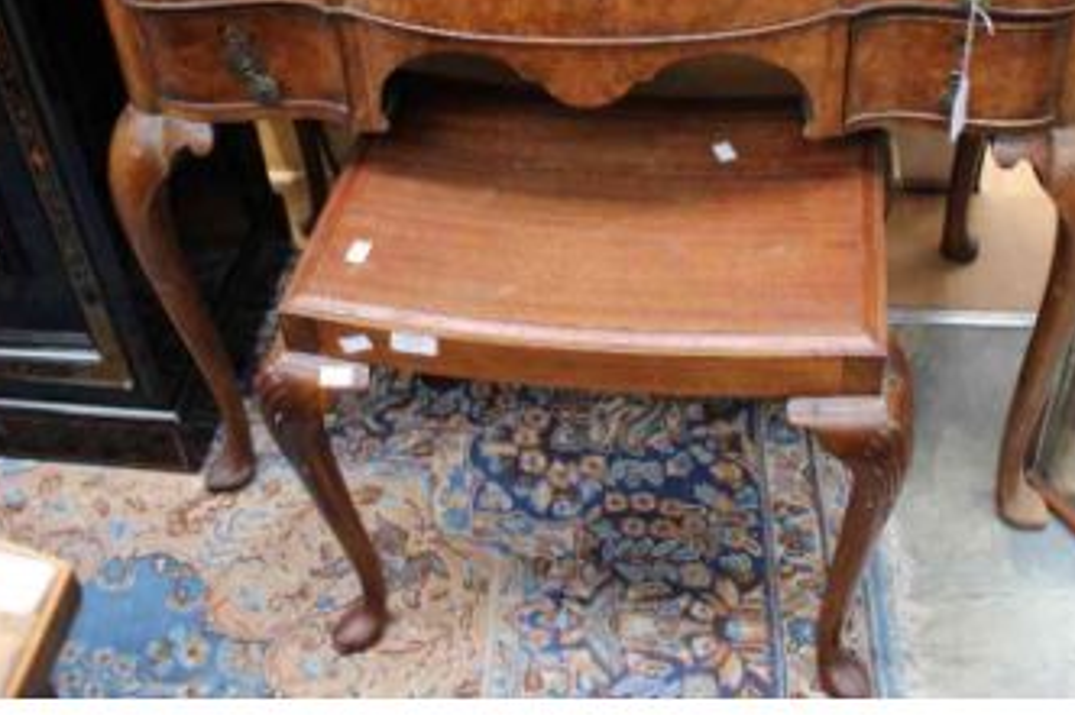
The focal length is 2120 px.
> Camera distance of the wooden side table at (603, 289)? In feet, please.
About 6.6 ft.
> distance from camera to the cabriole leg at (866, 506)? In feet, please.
The depth is 6.6 ft.
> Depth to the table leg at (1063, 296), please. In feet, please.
7.1 ft, roughly.
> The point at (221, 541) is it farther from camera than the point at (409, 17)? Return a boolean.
True
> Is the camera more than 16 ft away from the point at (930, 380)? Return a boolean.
False
